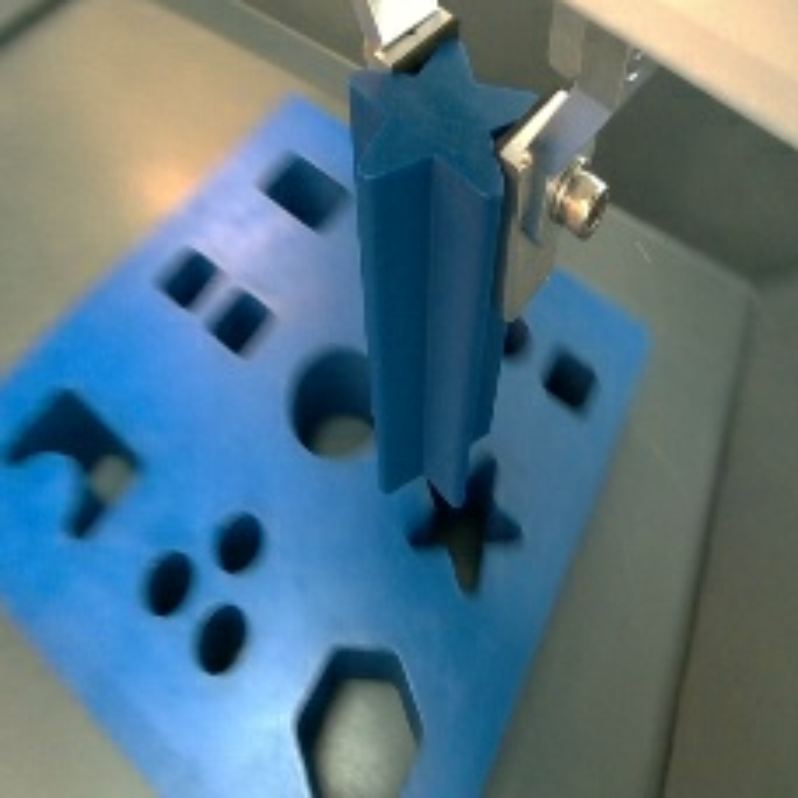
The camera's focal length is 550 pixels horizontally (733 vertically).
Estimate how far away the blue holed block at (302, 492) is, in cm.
21.8
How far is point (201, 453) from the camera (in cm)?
22.2
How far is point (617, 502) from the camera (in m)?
0.283
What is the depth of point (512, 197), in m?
0.111
